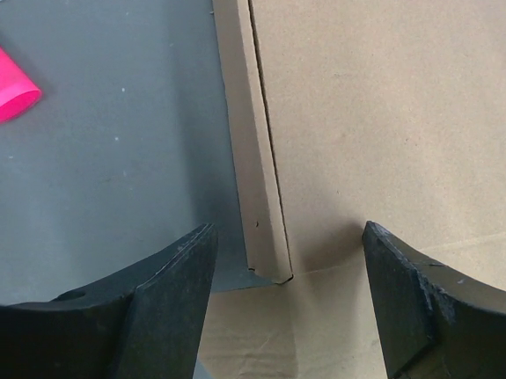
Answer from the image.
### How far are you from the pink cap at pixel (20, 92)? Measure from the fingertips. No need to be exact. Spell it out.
fourteen centimetres

